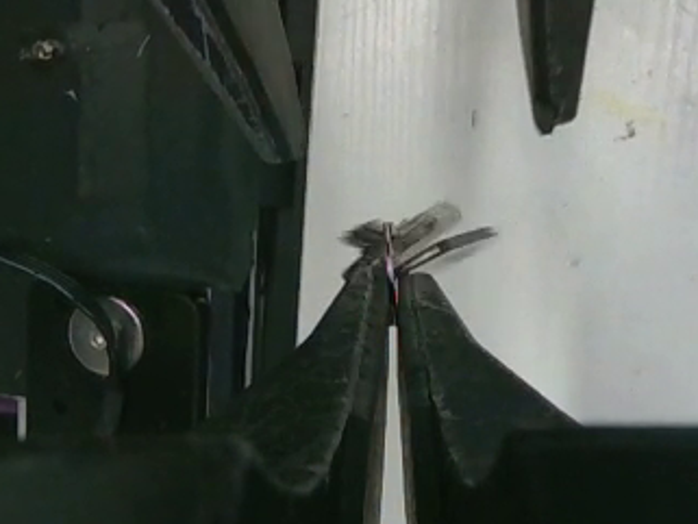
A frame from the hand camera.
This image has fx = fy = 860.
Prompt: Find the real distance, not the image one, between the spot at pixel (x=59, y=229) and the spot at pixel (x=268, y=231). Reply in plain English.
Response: Estimated: 8.1 cm.

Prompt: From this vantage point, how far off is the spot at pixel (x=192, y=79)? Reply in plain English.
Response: Around 30.3 cm.

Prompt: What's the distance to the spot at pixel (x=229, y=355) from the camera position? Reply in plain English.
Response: 32.1 cm from the camera.

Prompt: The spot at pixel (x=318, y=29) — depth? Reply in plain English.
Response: Maybe 28.7 cm.

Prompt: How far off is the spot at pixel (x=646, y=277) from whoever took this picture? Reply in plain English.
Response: Somewhere near 27.5 cm.

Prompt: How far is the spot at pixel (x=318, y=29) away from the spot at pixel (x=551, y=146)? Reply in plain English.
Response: I'd say 8.8 cm.

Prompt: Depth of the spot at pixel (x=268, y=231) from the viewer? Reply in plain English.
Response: Around 30.9 cm.

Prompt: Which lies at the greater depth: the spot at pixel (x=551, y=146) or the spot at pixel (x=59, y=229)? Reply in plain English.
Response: the spot at pixel (x=59, y=229)

